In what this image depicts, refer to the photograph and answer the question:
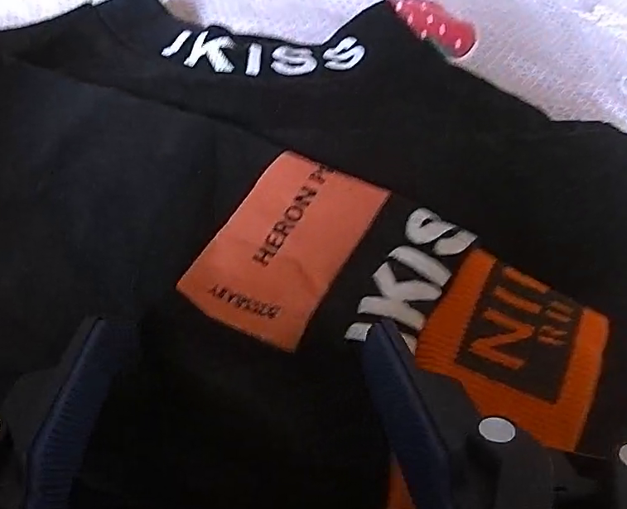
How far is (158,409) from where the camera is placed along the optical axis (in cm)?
12.3

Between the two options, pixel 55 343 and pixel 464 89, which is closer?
pixel 55 343

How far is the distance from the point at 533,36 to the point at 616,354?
220 mm

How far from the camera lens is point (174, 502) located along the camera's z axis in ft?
0.36

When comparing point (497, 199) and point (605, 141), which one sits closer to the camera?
point (497, 199)

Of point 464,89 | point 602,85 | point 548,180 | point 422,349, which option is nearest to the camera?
point 422,349

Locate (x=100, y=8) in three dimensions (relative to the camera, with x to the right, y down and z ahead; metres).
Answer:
(-0.106, -0.125, 0.220)

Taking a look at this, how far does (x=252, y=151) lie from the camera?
0.578 feet

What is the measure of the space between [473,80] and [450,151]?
0.06m

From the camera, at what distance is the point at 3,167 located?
16.2cm

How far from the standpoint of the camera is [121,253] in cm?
14.9

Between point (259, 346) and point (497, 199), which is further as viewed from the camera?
point (497, 199)

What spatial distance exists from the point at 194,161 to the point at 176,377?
3.08 inches

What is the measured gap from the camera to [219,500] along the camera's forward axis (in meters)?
0.11

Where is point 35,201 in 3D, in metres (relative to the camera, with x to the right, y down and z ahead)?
(-0.095, -0.017, 0.156)

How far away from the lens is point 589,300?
14.8 cm

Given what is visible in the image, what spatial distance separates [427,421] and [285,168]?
0.11 metres

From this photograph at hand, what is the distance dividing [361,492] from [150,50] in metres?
0.20

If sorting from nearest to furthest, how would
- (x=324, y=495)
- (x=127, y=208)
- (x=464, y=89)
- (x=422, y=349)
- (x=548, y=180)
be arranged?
(x=324, y=495) < (x=422, y=349) < (x=127, y=208) < (x=548, y=180) < (x=464, y=89)

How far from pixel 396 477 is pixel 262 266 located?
0.07 metres

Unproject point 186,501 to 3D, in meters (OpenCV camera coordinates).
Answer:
(-0.028, 0.061, 0.110)

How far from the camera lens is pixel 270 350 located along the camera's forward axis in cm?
13.5

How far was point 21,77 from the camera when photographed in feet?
0.61
